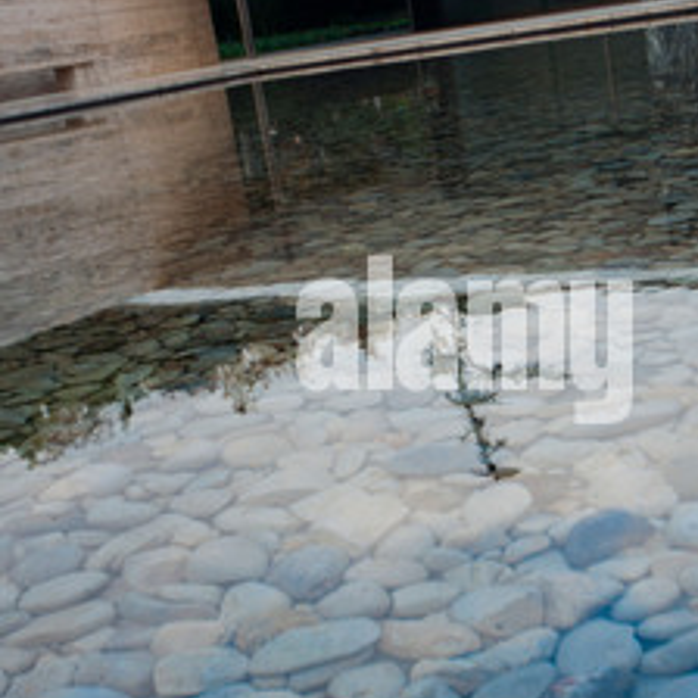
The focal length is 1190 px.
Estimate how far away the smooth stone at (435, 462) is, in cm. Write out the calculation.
Opposite edges: (387, 465), (479, 458)
Actual size ≈ 15.8 cm
Size in the image = sqrt((479 - 387)^2 + (465 - 458)^2) = 92 px
Depth = focal length * actual size / size in the image = 1190 * 15.8 / 92 = 204.4 cm
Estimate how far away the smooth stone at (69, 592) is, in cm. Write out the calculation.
Opposite edges: (19, 605), (107, 577)
Actual size ≈ 13.9 cm
Size in the image = sqrt((107 - 19)^2 + (605 - 577)^2) = 92 px
Depth = focal length * actual size / size in the image = 1190 * 13.9 / 92 = 179.8 cm
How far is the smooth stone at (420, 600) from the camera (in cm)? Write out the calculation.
Opposite edges: (391, 599), (458, 592)
Actual size ≈ 8.9 cm
Size in the image = sqrt((458 - 391)^2 + (599 - 592)^2) = 67 px
Depth = focal length * actual size / size in the image = 1190 * 8.9 / 67 = 158.1 cm
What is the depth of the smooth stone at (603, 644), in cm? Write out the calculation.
Opposite edges: (554, 659), (641, 647)
Actual size ≈ 10.3 cm
Size in the image = sqrt((641 - 554)^2 + (659 - 647)^2) = 88 px
Depth = focal length * actual size / size in the image = 1190 * 10.3 / 88 = 139.3 cm
